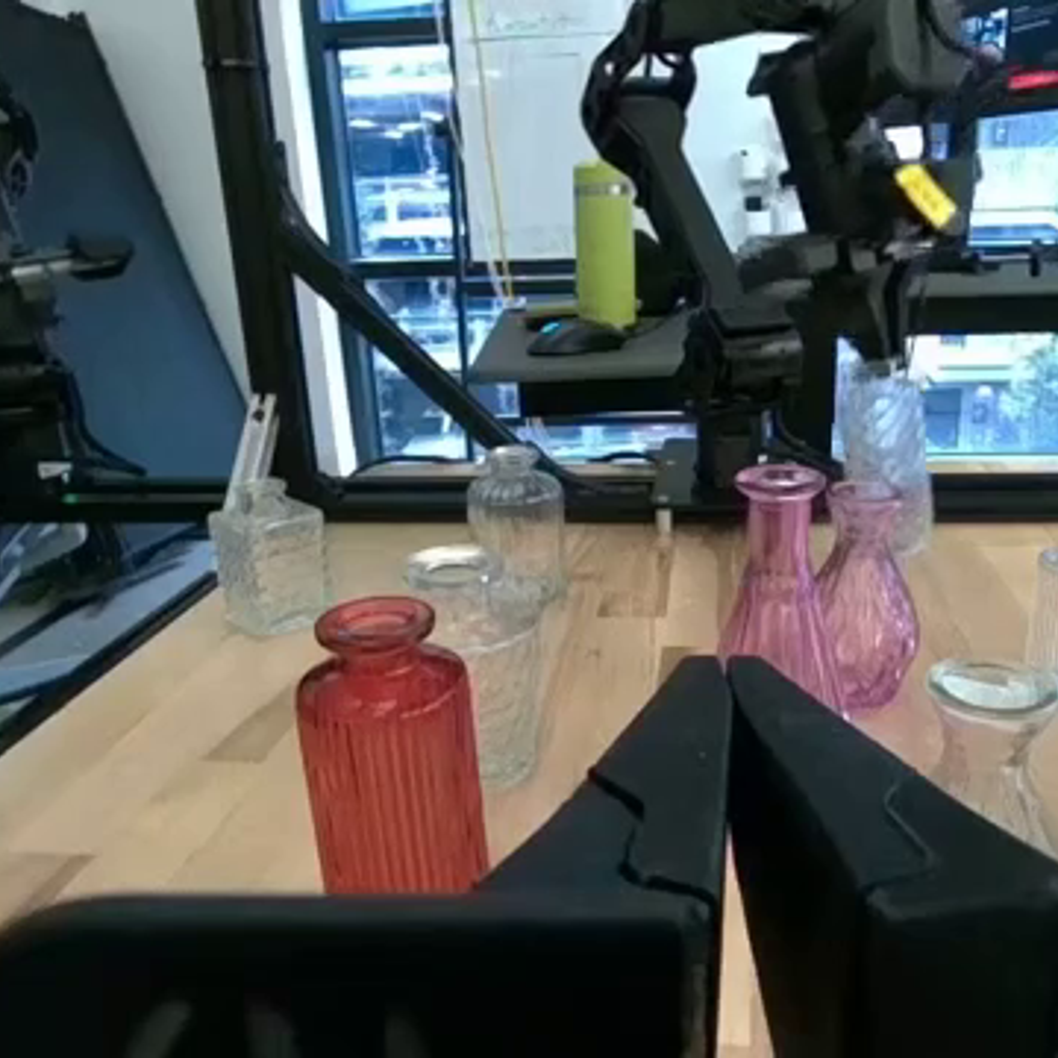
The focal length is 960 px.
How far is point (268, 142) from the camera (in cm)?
69.4
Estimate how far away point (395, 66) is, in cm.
334.5
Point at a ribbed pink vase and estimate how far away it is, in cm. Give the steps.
Position in the image: (871, 618)
Opposite edges: (854, 481), (881, 706)
Apparent size = √((881 − 854)² + (706 − 481)²) = 227 px
True size ≈ 11.4 cm
Distance = focal length × true size ÷ apparent size = 960 × 11.4 ÷ 227 = 48.2 cm
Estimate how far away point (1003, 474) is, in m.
0.805
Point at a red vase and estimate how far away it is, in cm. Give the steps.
Position in the image: (380, 703)
Opposite edges: (304, 757), (471, 738)
Apparent size = √((471 − 304)² + (757 − 738)²) = 168 px
True size ≈ 4.8 cm
Distance = focal length × true size ÷ apparent size = 960 × 4.8 ÷ 168 = 27.4 cm
